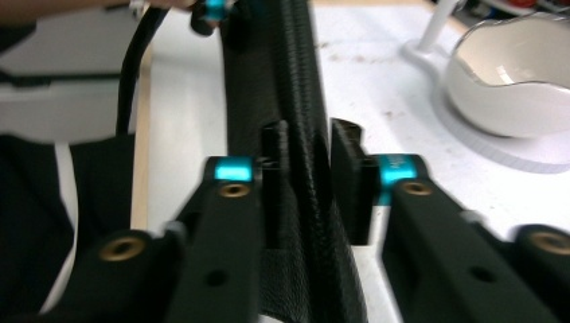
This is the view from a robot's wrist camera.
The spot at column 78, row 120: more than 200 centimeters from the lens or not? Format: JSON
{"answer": false}
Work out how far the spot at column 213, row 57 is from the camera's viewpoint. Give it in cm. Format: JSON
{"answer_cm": 38.5}
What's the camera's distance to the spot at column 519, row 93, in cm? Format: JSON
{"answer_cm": 24.6}
